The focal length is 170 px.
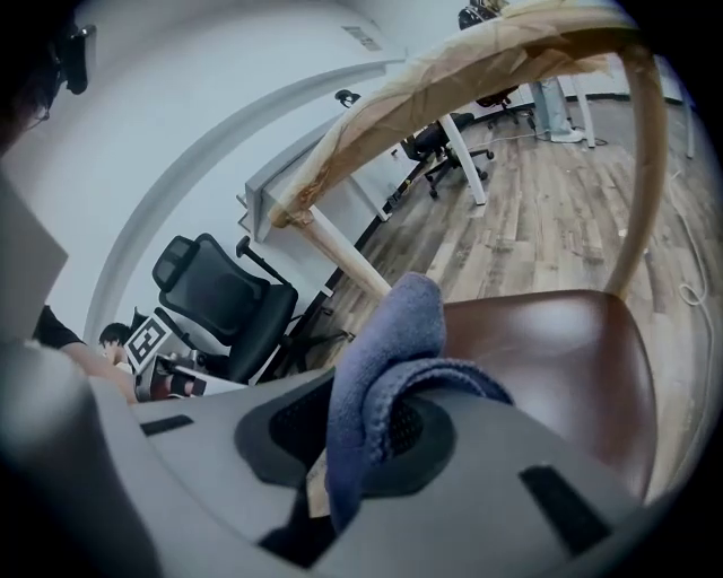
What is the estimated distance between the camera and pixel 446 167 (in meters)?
1.158

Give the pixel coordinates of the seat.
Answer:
(554, 350)

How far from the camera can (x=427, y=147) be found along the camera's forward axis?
1.011m

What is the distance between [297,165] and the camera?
0.905ft

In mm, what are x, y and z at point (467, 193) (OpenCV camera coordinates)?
(807, -680, 991)

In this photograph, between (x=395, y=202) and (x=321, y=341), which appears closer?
(x=321, y=341)

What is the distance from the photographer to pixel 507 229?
637 mm

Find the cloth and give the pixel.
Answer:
(390,339)

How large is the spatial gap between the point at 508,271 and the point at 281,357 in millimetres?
1548

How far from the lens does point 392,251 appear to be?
1.200 m

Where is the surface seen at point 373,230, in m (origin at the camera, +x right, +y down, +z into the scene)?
(0.187, -0.555, 1.574)

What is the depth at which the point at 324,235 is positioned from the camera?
0.680 ft

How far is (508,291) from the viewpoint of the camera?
20.16 inches

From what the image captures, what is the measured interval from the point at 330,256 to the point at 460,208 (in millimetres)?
1148

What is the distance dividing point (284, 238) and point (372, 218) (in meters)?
0.846

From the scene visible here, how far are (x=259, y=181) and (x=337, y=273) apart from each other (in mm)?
1207

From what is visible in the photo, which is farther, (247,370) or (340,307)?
(340,307)

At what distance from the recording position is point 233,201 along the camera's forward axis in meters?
0.948

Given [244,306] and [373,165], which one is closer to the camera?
[244,306]
